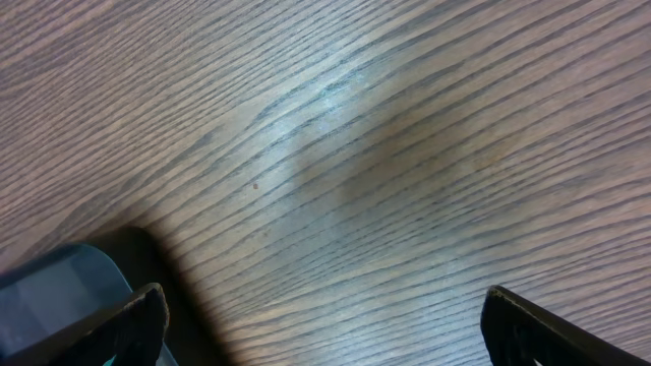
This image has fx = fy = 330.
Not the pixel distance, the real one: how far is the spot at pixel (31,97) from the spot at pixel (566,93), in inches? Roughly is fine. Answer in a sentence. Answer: The direct distance between the spot at pixel (31,97) and the spot at pixel (566,93) works out to 13 inches.
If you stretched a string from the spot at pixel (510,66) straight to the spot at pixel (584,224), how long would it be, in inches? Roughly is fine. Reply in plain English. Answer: Straight-line distance, the spot at pixel (510,66) to the spot at pixel (584,224): 4 inches.
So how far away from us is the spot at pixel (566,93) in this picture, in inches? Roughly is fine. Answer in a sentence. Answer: Measured from the camera, the spot at pixel (566,93) is 7 inches away.
